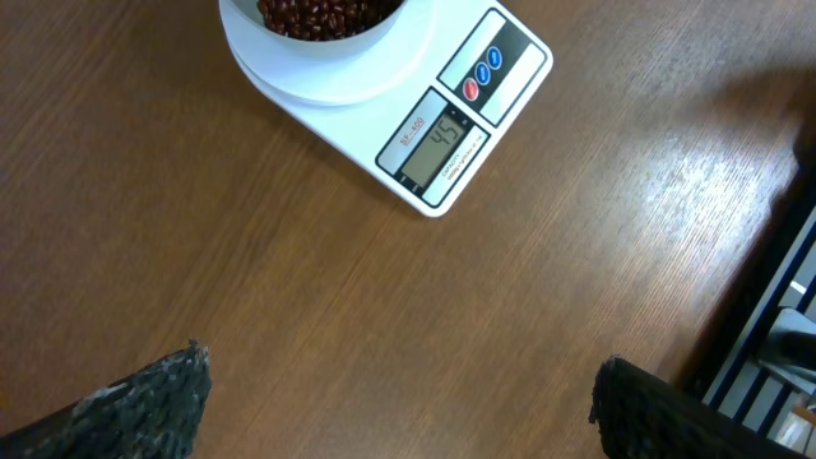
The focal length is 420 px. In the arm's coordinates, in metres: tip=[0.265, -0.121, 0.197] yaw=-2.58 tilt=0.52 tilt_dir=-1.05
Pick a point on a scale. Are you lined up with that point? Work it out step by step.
Scale: at (415, 101)
Spot straight below the gripper: (400, 294)
Offset right in the image ≈ 0.009 m
Offset up in the image ≈ 0.135 m
Image right, in the arm's axes = (cos(yaw), sin(yaw)) = (cos(-2.58), sin(-2.58)) = (-0.846, -0.533)
Image up, in the arm's axes = (-sin(yaw), cos(yaw)) = (0.533, -0.846)
Move = offset right × image right + offset up × image up = 0.009 × (-0.846, -0.533) + 0.135 × (0.533, -0.846) = (0.064, -0.119) m
New position = tip + move = (0.265, -0.121) + (0.064, -0.119) = (0.329, -0.240) m
Distance to move = √(0.064² + (-0.119)²) = 0.135 m
Lined up (within 0.02 m)? 0.135 ≥ 0.02, so no
